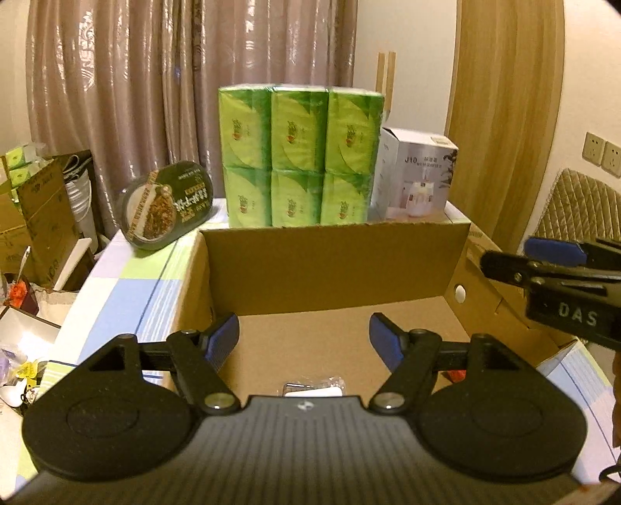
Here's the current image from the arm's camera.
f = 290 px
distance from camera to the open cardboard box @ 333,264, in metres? Approx. 0.327 metres.
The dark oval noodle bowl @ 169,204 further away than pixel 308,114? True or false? True.
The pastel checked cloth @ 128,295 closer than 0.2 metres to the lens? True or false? False.
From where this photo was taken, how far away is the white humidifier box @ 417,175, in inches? Approx. 20.2 inches.
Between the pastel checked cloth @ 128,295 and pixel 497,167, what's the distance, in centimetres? Approx. 93.6 centimetres.
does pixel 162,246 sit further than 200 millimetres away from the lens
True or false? True.
